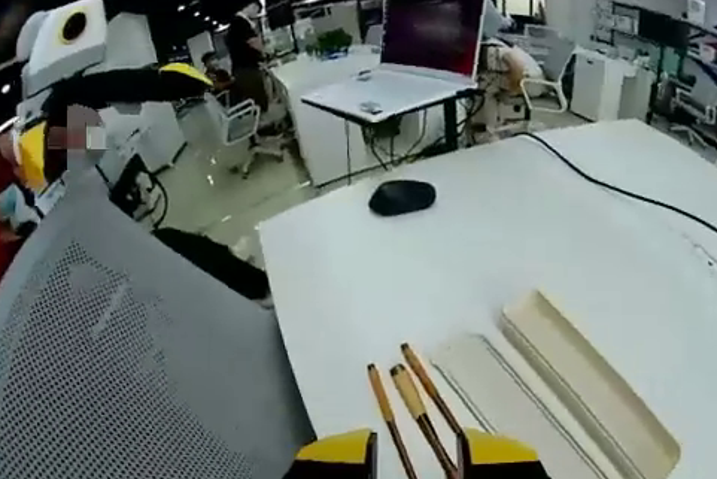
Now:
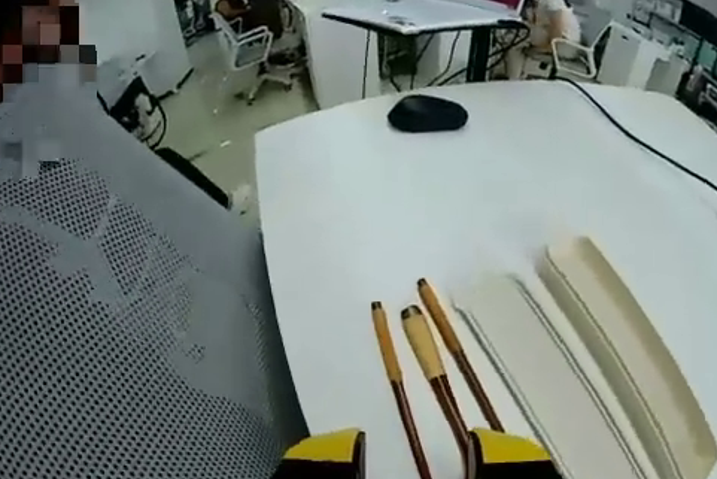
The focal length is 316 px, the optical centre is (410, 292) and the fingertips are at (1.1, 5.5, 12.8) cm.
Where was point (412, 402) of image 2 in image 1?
[403, 436]
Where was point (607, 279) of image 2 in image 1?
[559, 323]
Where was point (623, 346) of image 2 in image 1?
[575, 378]
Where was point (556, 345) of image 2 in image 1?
[516, 383]
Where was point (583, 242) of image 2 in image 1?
[537, 295]
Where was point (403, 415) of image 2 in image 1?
[397, 446]
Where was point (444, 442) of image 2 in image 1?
[431, 464]
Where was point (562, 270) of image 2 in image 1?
[516, 324]
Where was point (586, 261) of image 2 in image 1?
[541, 311]
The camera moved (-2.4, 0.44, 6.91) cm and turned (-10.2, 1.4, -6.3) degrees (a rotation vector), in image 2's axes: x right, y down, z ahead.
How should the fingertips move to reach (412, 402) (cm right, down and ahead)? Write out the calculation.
Match in image 1: (403, 436)
Lens distortion: too large to triangulate
Depth by eye ≈ 19.4 cm
Right of the camera ≈ 0.1 cm
Down from the camera ≈ 7.1 cm
From the fingertips = (right, down, depth) - fingertips = (0.1, 7.1, 19.4) - (1.1, 5.5, 12.8) = (-1.0, 1.6, 6.6) cm
If I closed now, would that point be between the fingertips? no
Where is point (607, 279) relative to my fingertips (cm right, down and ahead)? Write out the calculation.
Match in image 1: (559, 323)
Lens distortion: too large to triangulate
Depth by eye ≈ 22.3 cm
Right of the camera ≈ 16.1 cm
Down from the camera ≈ -1.0 cm
From the fingertips = (right, down, depth) - fingertips = (16.1, -1.0, 22.3) - (1.1, 5.5, 12.8) = (15.0, -6.5, 9.5) cm
If I closed now, would that point be between the fingertips? no
